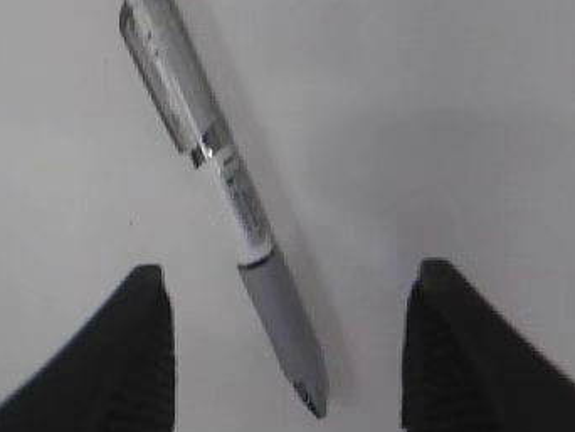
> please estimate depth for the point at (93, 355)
around 92 mm
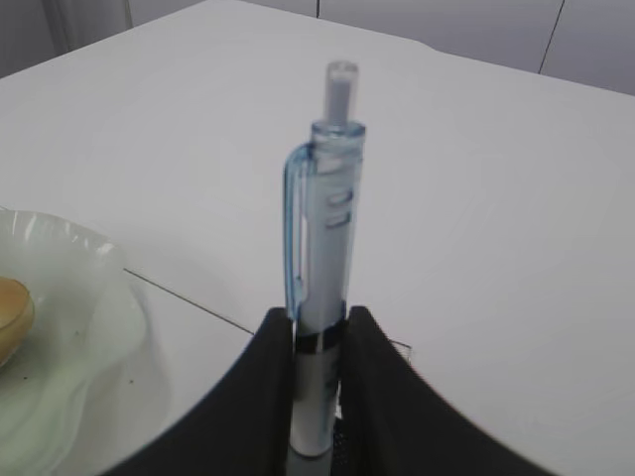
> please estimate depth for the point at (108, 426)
around 275 mm
